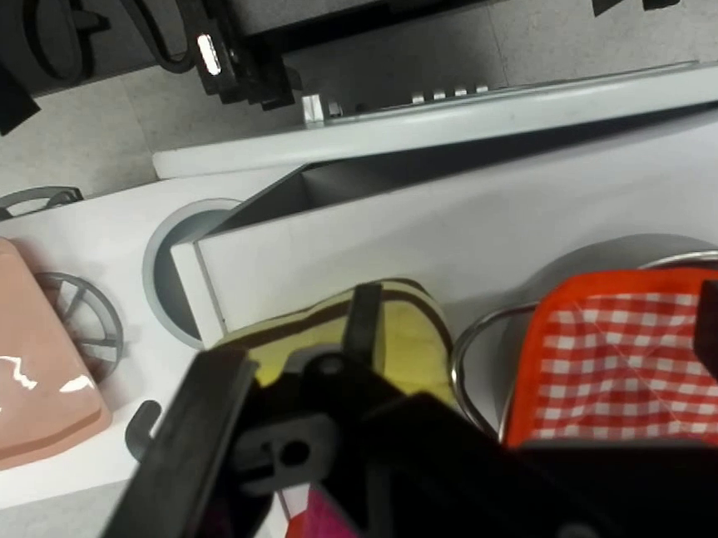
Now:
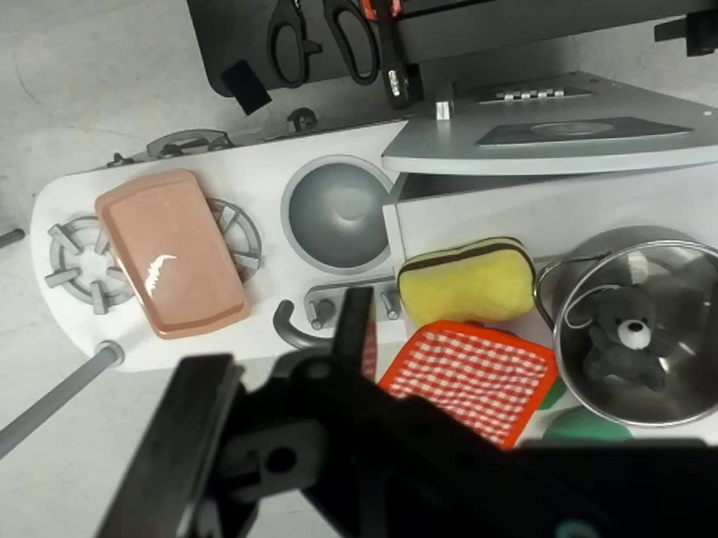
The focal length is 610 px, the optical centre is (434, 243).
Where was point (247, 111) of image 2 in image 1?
[2, 128]
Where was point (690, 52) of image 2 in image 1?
[647, 5]
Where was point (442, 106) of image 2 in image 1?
[310, 101]
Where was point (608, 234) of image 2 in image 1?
[574, 257]
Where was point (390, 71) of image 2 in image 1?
[201, 36]
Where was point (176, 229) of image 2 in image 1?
out of view
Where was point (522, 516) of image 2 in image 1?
on the gripper
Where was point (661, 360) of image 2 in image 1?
hidden
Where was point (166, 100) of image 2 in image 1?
[30, 163]
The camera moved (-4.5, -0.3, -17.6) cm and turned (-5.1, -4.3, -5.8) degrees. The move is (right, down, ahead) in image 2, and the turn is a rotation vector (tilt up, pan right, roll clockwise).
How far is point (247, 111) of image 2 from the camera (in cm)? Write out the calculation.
Match in image 1: (2, 128)
Lens distortion: small
Without the rotation = (2, 128) rotated by (5.1, 4.3, 5.8) degrees = (74, 38)
Shift in x = 74 - 247 = -173 px
Pixels from centre = 74 - 434 = -360 px
Depth = (focal length × move right - pixels from centre × move ahead) / shift = (610 × (-4.5) - (-360) × (-17.6)) / (-173) = (-2745 - 6336) / (-173) = -9081 / (-173) = 52.5 cm
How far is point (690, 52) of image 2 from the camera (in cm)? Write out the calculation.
Match in image 1: (647, 5)
Lens distortion: small
Without the rotation = (647, 5) rotated by (5.1, 4.3, 5.8) degrees = (737, -42)
Shift in y = -42 - 52 = -94 px
Pixels from centre = -42 - 243 = -285 px
Depth = (focal length × move down - pixels from centre × move ahead) / shift = (610 × (-0.3) - (-285) × (-17.6)) / (-94) = (-183 - 5016) / (-94) = -5199 / (-94) = 55.3 cm
